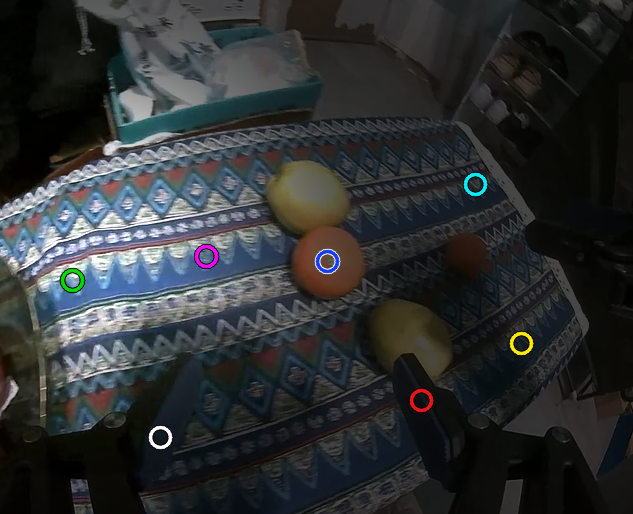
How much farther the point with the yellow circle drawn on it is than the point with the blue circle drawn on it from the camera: 4.6cm.
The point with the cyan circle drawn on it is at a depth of 41.7cm.
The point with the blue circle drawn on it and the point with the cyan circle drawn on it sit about 30.1cm from each other.
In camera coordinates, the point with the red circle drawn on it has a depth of 8.5cm.
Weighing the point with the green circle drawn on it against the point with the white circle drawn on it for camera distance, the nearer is the point with the white circle drawn on it.
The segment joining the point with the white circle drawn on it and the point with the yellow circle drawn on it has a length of 36.9cm.
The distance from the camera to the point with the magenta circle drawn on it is 27.7cm.
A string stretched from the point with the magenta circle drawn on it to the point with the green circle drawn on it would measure 12.9cm.
